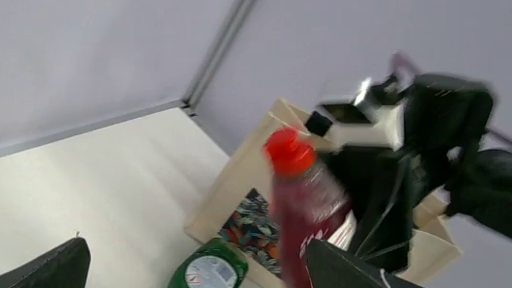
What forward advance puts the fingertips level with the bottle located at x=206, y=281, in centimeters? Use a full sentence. The bottle located at x=206, y=281 lies ahead of the gripper tips, along the gripper axis, by 18.7 cm.
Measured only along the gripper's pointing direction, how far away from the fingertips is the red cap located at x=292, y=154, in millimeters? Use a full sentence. In the gripper's forward direction, the gap from the tips to the red cap located at x=292, y=154 measures 100 mm.
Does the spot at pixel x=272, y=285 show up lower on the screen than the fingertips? Yes.
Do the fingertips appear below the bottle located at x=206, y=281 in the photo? No.
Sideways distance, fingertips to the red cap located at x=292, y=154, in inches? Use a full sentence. With respect to the gripper tips, the lateral displacement of the red cap located at x=292, y=154 is 2.3 in right.
